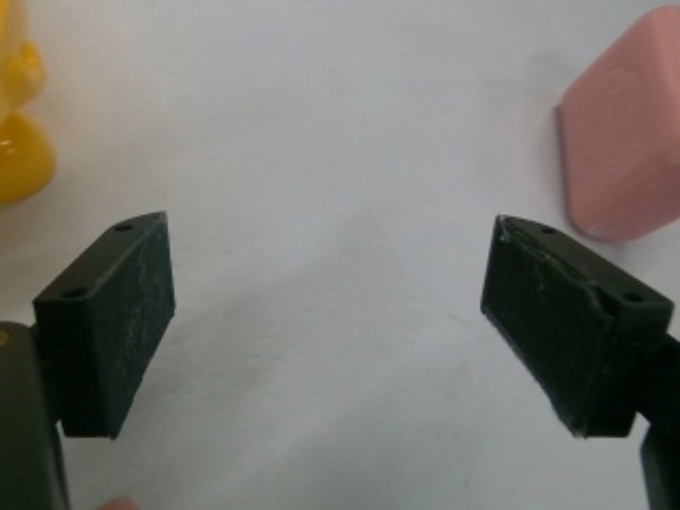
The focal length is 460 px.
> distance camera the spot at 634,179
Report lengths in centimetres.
16.3 cm
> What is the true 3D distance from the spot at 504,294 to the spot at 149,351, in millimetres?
76 mm
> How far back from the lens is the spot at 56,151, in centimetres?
13.7 cm
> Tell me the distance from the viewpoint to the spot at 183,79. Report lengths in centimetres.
16.4 cm
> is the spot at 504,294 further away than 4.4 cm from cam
Yes
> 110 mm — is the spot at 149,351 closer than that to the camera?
Yes
